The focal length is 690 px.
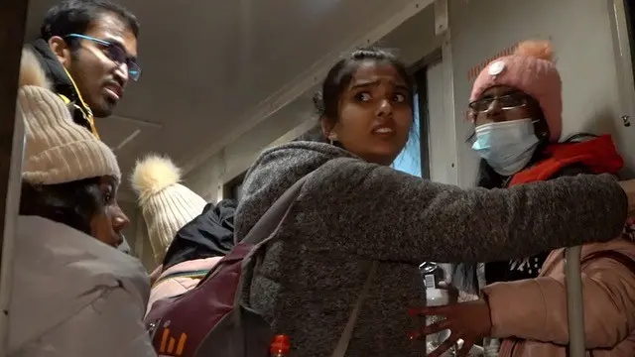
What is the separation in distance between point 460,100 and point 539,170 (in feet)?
2.50

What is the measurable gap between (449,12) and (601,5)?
63 cm

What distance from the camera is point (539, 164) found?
147 cm

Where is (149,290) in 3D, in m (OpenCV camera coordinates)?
(-0.21, 0.14, 0.88)

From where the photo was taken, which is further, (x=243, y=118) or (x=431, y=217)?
(x=243, y=118)

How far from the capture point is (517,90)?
1.59 metres

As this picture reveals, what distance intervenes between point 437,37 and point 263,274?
151 cm

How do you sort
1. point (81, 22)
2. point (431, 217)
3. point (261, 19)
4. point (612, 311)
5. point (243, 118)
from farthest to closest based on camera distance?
point (243, 118) → point (261, 19) → point (81, 22) → point (612, 311) → point (431, 217)

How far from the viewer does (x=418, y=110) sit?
2486 millimetres

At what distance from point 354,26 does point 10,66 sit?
7.01 feet

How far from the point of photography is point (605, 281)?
1132 millimetres

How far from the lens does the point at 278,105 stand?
3170mm

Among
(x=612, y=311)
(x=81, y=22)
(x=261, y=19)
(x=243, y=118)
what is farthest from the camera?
(x=243, y=118)

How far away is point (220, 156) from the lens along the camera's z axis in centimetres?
373

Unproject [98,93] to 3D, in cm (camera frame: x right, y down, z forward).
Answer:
(-59, -23, 185)

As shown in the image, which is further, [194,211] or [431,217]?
[194,211]

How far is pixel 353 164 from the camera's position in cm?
100

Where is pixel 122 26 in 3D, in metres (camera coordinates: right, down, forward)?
(-0.56, -0.44, 1.98)

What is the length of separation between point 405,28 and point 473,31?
1.10 feet

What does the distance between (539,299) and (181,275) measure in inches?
30.8

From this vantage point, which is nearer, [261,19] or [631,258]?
[631,258]

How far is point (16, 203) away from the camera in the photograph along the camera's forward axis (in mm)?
582

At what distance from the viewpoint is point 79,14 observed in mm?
1922
